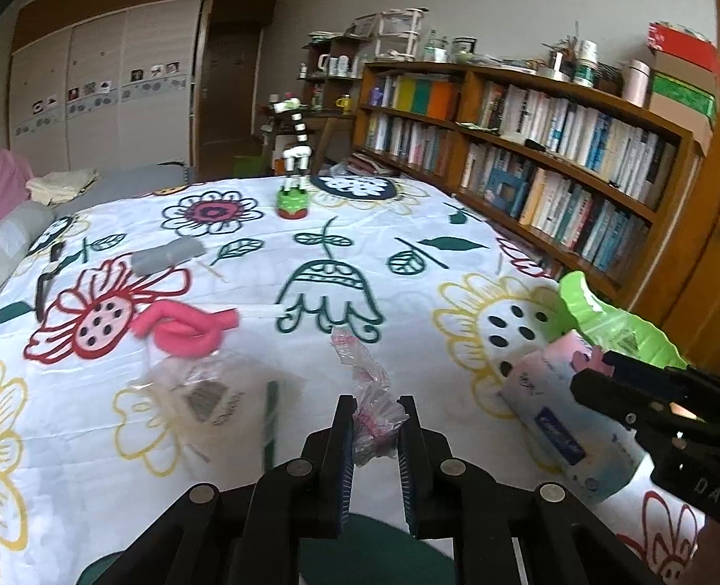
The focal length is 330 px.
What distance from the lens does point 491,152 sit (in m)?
1.061

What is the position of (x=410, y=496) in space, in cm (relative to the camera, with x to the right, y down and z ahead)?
(1.2, 4.9, 6.7)

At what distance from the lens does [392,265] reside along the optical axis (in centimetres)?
36.1

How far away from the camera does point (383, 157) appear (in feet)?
5.111

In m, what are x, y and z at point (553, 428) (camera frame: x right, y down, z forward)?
(0.134, 0.092, 0.182)

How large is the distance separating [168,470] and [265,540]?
0.153m

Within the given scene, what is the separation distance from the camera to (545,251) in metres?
0.881

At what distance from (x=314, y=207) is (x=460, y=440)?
37.1 cm

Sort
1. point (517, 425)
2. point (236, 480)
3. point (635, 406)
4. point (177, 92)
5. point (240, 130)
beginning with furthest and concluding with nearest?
point (240, 130)
point (177, 92)
point (517, 425)
point (236, 480)
point (635, 406)

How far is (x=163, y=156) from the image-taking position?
8.982ft

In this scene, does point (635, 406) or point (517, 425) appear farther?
point (517, 425)

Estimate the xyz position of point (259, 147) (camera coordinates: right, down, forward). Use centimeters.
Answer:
(-127.9, -183.5, 369.4)

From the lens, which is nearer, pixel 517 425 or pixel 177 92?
pixel 517 425

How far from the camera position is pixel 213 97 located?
12.776ft

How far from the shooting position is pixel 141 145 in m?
2.541

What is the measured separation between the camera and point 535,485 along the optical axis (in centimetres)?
17.0

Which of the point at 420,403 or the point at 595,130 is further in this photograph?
the point at 595,130

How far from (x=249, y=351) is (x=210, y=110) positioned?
5.148m

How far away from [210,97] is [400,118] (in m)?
4.000

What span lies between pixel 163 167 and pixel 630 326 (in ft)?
8.060

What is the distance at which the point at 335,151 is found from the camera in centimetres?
194.8

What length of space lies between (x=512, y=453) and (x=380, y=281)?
208 mm

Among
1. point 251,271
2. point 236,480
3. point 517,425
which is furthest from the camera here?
point 251,271
